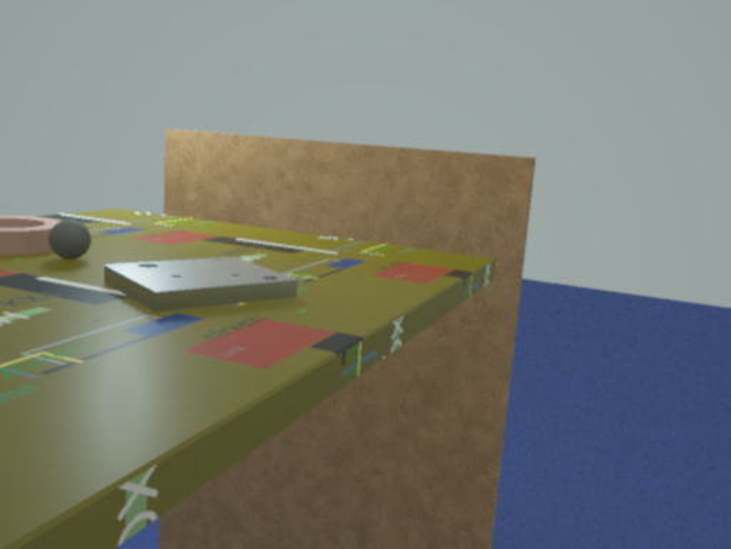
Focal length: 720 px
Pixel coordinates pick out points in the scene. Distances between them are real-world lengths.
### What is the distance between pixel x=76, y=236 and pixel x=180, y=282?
7 inches

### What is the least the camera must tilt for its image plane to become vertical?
11 deg

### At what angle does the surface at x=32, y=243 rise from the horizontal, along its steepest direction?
90 deg

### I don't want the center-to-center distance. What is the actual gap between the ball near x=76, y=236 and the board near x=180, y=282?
4 inches

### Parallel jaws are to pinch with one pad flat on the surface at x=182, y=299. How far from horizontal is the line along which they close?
0 deg

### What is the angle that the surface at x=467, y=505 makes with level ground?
90 deg

